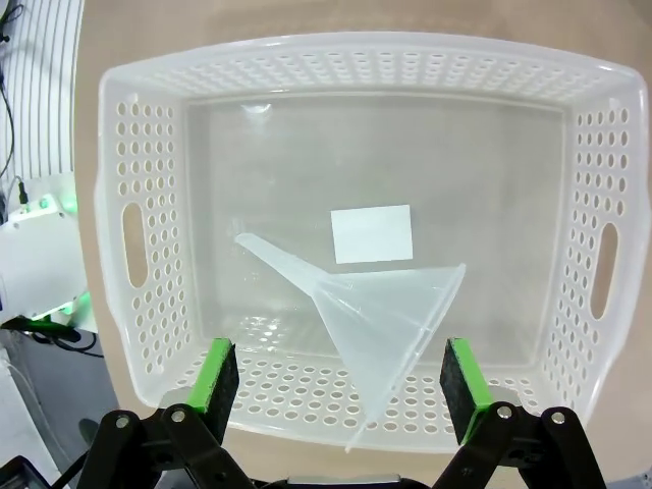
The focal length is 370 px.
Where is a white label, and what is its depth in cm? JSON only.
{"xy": [372, 232], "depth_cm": 23.6}
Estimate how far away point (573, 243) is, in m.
0.201
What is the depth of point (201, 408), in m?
0.093
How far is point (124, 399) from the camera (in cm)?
32.5
